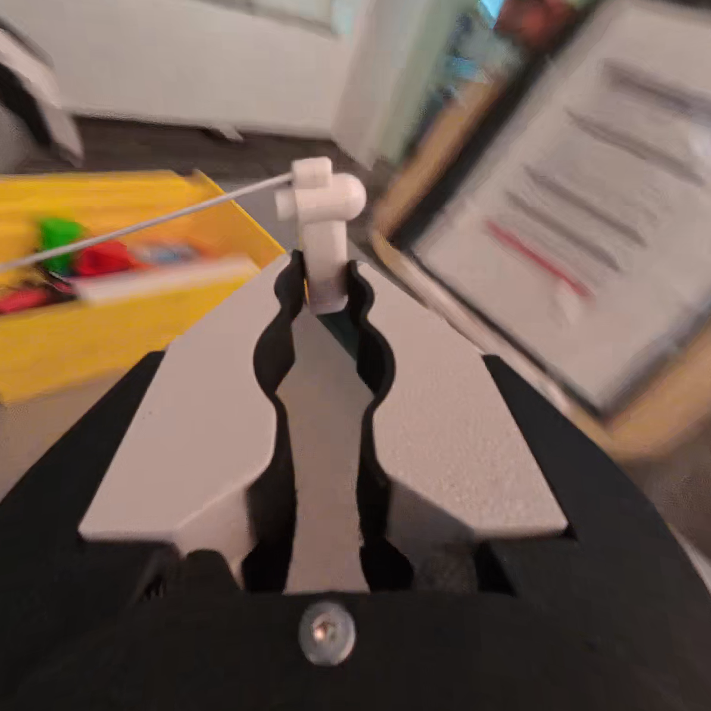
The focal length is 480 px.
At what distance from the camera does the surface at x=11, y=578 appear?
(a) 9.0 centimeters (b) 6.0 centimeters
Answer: (b)
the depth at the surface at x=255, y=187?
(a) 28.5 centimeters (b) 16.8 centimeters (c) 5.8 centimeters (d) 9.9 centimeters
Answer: (a)
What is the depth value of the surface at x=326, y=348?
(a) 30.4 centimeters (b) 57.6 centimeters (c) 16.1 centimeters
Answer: (b)
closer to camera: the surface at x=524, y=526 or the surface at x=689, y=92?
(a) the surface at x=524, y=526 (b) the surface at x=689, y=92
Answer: (a)
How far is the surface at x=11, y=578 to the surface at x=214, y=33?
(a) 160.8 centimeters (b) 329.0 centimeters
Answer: (b)
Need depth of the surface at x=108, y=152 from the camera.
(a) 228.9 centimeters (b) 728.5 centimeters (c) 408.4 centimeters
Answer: (a)
